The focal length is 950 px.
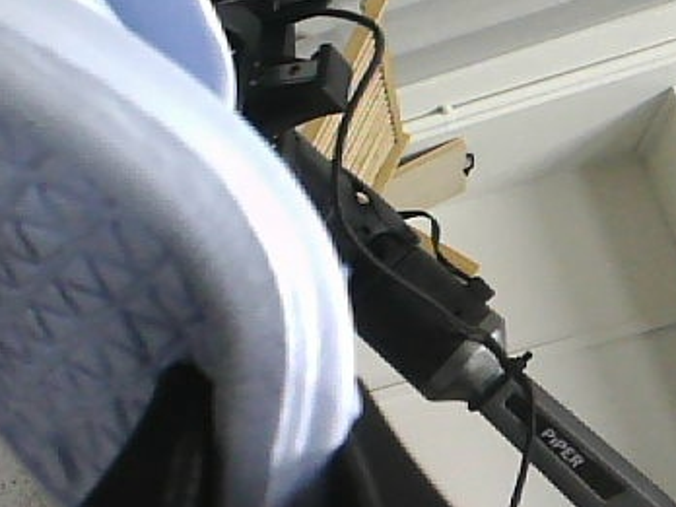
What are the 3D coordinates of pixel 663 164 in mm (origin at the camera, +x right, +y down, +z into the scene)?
(601, -168, 1828)

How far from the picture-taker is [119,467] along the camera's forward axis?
9.0 centimetres

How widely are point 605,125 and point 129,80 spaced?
168.4cm

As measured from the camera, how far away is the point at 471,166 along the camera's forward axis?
176.6cm

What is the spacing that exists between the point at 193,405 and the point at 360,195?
37.7 centimetres

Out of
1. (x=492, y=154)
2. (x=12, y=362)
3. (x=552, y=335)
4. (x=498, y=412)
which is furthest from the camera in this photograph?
(x=552, y=335)

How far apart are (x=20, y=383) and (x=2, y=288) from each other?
1.5 centimetres

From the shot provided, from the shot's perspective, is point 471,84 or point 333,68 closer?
point 333,68

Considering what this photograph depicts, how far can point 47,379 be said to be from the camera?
11.9cm

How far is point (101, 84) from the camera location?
0.295 feet

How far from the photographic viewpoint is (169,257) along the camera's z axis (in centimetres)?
9.5

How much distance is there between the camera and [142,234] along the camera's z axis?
0.324 ft

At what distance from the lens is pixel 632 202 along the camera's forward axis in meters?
2.017

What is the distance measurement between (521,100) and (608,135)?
404 millimetres

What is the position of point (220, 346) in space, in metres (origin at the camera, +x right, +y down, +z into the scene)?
(-0.011, 0.009, 0.093)

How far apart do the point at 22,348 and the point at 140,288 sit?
0.024 m

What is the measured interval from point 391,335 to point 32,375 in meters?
0.360

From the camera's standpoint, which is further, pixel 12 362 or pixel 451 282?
pixel 451 282

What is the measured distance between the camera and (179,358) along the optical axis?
0.109 m

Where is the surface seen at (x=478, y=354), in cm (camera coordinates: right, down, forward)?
(6.7, 4.8, 47.1)

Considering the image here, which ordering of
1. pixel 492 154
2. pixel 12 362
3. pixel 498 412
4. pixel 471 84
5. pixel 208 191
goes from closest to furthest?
pixel 208 191
pixel 12 362
pixel 498 412
pixel 471 84
pixel 492 154

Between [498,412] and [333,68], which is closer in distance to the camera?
[333,68]

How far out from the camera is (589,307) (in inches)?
79.80
